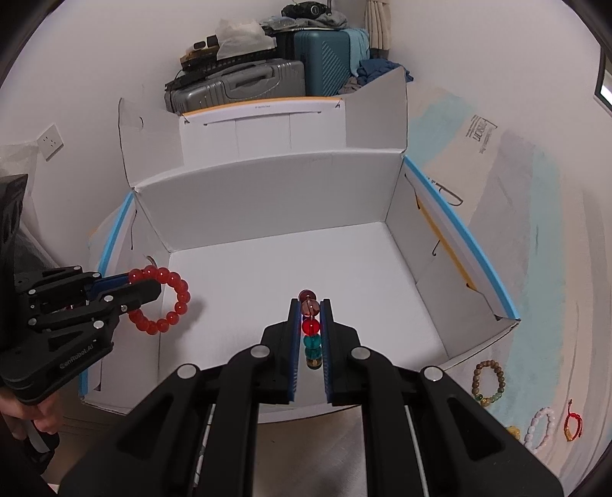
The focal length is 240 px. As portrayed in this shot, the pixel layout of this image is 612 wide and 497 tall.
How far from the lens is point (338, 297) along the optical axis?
0.270m

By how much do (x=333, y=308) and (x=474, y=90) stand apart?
1.069 meters

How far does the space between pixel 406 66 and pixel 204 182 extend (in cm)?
111.5

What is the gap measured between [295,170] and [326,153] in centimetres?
4.0

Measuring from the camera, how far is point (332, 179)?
27.3cm

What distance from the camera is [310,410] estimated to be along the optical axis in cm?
10.4

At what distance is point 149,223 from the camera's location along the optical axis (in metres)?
0.249

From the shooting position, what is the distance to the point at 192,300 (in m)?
0.259

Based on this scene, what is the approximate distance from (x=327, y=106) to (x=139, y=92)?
2.173ft

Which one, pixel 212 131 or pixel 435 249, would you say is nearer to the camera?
pixel 435 249

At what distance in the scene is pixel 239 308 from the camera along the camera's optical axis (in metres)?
0.256

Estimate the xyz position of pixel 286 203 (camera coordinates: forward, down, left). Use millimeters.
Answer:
(286, -56, 32)

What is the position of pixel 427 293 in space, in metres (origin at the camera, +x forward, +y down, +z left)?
(0.254, 0.053, -0.137)

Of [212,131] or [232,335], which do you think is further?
[212,131]

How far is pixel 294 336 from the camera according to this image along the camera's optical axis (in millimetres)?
87

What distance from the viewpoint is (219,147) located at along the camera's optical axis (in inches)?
16.28

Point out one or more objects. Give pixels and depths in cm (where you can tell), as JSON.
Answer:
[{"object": "multicoloured bead bracelet", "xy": [310, 332]}, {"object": "box floor", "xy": [267, 275], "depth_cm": 28.7}]

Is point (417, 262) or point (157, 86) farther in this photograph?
point (157, 86)
